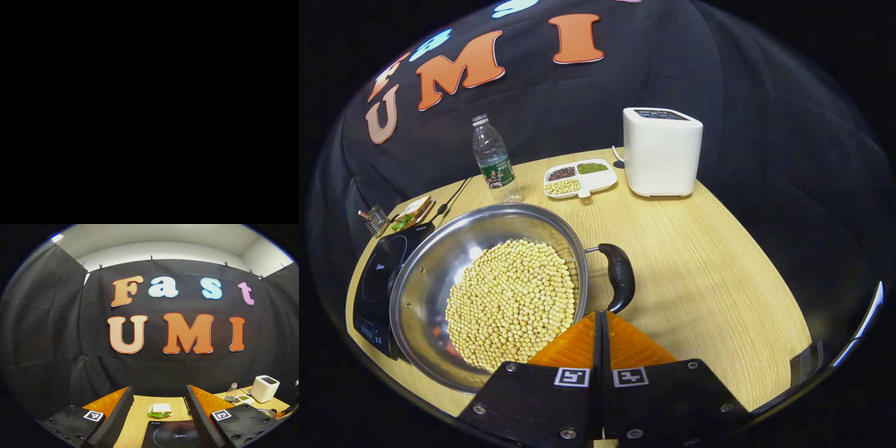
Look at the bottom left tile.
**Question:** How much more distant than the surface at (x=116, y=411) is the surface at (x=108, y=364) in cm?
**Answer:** 73.0 cm

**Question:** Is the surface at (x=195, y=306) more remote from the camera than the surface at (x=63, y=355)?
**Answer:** yes

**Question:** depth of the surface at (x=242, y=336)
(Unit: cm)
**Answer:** 64.1 cm

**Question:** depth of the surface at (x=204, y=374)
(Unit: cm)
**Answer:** 67.4 cm

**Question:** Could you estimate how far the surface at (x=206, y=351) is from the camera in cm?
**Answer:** 67.7 cm

